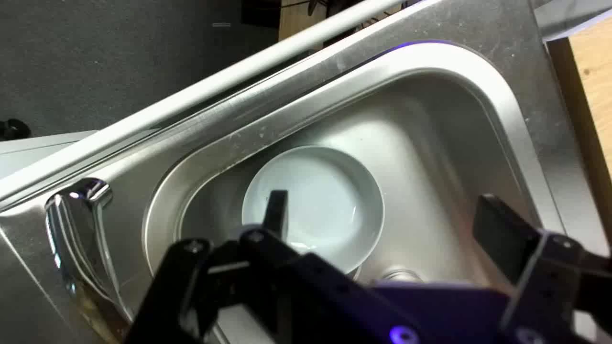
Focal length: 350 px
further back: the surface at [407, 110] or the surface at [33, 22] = The surface at [33, 22]
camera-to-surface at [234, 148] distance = 33 centimetres
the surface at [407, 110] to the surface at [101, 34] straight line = 107 centimetres
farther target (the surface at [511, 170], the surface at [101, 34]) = The surface at [101, 34]
